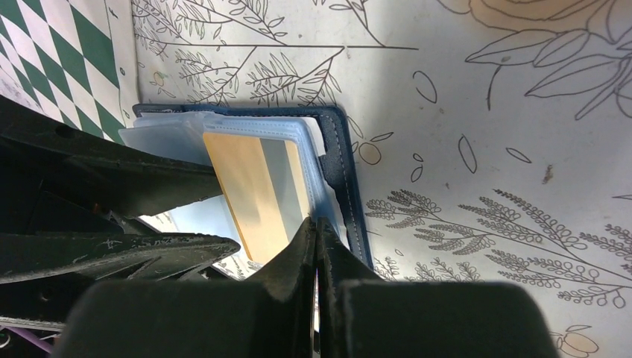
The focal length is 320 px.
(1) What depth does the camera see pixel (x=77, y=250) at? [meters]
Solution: 0.125 meters
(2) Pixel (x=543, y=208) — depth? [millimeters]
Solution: 94 millimeters
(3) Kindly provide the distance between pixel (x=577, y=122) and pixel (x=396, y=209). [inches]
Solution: 2.6 inches
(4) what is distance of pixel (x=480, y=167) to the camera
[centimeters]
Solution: 9.9 centimeters
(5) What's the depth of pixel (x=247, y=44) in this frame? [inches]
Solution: 5.0 inches
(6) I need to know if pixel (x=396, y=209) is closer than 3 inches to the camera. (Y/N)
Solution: N
